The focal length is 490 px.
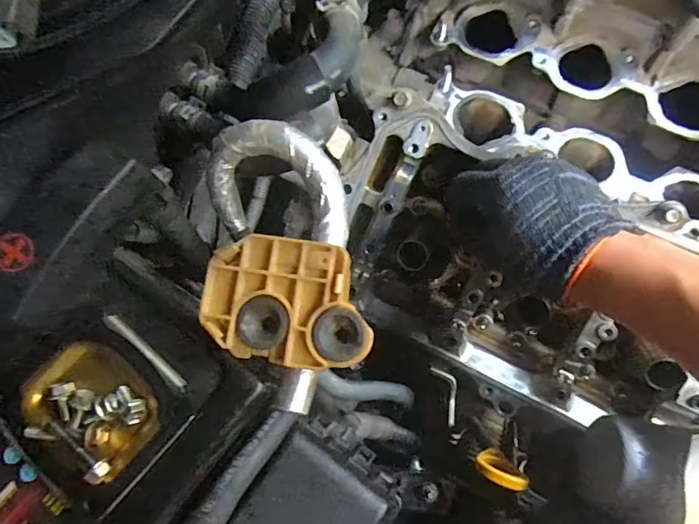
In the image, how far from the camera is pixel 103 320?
9.76 inches

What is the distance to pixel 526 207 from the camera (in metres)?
0.331

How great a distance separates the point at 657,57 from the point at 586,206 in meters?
0.277

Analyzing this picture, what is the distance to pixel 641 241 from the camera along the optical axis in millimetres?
303

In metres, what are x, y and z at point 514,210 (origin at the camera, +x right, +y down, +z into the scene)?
(0.114, -0.035, 0.333)

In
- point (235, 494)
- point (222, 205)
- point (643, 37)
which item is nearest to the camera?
point (235, 494)

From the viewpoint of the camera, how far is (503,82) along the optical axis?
1.856 ft

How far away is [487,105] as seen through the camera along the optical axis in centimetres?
49.5

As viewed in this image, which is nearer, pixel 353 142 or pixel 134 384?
pixel 134 384

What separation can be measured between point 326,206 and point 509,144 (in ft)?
0.936

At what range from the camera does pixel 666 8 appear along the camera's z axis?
0.461m

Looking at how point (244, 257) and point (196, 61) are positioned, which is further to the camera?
point (196, 61)

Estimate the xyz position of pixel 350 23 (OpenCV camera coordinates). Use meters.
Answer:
(0.000, -0.149, 0.304)

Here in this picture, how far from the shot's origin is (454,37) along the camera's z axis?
20.13 inches

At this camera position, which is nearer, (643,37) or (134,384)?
(134,384)

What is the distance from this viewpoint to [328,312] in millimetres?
239

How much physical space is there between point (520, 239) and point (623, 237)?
0.062m

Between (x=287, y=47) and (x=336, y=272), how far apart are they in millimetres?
259

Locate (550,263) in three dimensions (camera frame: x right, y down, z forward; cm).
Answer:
(13.4, 0.1, 32.5)

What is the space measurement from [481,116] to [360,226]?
176 mm

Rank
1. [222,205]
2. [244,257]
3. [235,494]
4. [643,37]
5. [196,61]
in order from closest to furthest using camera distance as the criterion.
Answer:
[235,494], [244,257], [222,205], [196,61], [643,37]

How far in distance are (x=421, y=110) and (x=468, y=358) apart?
0.234m

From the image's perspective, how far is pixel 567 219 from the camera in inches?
12.73
